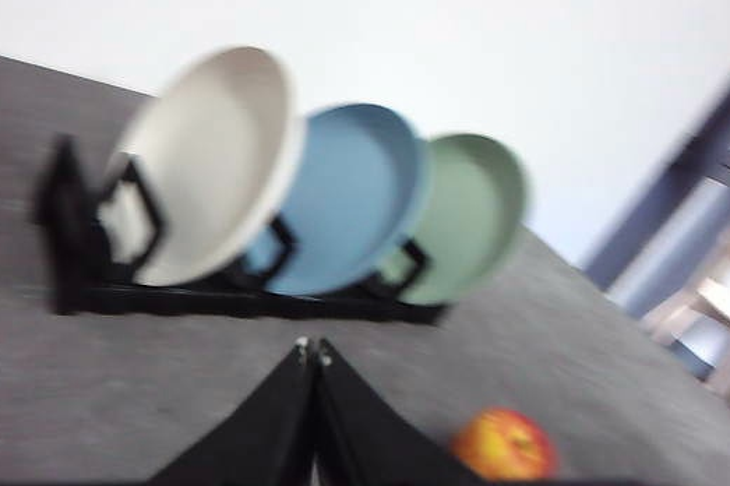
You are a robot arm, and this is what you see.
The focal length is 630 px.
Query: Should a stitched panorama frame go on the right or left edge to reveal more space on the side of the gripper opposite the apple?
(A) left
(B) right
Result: A
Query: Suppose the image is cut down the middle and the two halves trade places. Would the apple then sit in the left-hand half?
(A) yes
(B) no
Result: A
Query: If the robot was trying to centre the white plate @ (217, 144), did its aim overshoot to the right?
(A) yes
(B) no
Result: A
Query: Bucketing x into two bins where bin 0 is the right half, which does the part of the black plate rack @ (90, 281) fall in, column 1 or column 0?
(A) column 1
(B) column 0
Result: A
